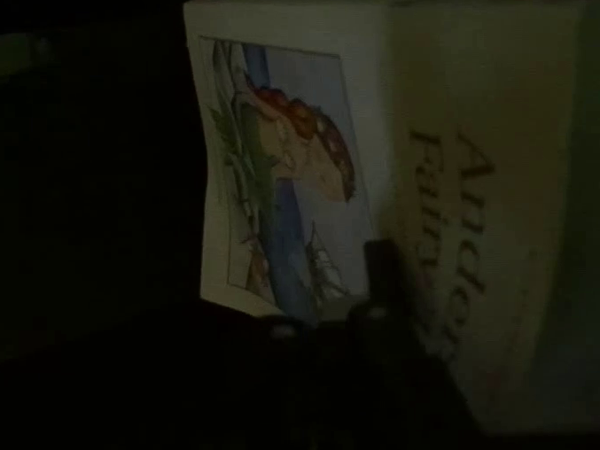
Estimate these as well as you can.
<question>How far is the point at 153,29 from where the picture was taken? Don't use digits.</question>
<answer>Thirty-four centimetres</answer>
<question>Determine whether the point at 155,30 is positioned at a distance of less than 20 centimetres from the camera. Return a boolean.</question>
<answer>False</answer>
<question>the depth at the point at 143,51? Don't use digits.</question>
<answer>Thirty-four centimetres</answer>
